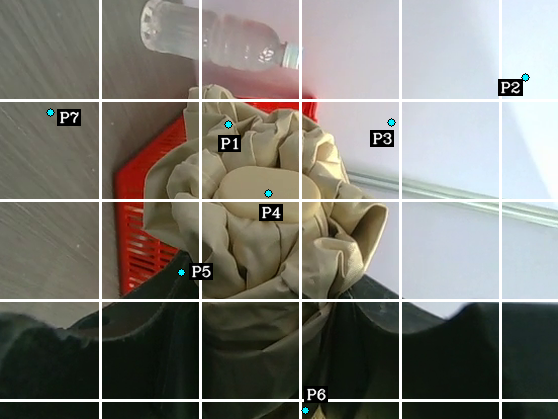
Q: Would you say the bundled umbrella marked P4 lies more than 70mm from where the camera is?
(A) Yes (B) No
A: (A)
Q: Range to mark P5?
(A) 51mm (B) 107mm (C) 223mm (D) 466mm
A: (B)
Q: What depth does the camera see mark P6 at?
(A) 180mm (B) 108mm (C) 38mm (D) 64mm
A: (B)
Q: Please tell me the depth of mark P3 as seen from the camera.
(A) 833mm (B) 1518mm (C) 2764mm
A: (A)
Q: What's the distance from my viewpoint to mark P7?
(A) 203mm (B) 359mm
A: (B)
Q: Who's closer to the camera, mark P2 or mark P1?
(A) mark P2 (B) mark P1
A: (B)
